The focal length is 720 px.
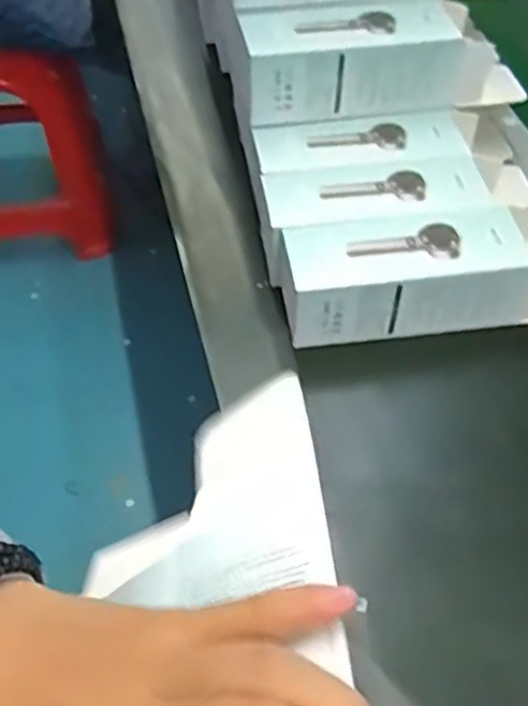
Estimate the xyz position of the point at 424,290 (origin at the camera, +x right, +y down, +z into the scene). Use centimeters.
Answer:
(10.6, -4.1, 47.2)

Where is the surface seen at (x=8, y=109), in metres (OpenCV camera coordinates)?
(-0.600, -0.572, 1.711)

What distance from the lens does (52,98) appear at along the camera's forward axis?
1.382m

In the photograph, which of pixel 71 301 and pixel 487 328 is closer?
pixel 487 328

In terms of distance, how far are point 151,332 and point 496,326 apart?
3.533 feet

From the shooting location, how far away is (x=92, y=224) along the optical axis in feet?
5.200

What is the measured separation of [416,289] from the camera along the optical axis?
470 millimetres

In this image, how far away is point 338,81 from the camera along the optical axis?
0.543 m

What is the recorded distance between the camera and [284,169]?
1.737ft

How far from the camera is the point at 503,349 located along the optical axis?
19.68 inches

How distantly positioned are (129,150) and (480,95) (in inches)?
41.85

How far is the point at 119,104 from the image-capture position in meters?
1.434

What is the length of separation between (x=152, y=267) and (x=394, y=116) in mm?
1076

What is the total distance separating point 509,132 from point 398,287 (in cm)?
27.9

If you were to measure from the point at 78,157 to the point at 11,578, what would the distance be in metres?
1.391

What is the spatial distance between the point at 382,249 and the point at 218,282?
0.455 feet

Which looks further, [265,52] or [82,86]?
[82,86]

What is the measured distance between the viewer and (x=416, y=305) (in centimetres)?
48.2

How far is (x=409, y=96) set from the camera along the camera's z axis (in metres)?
0.563

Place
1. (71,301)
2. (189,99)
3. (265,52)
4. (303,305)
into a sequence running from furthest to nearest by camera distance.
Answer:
(71,301) → (189,99) → (265,52) → (303,305)

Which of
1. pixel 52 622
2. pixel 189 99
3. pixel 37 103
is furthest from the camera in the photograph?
pixel 37 103

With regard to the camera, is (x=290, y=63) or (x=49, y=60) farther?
(x=49, y=60)

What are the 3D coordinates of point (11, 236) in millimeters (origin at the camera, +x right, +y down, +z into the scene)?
(-532, -244, 1529)
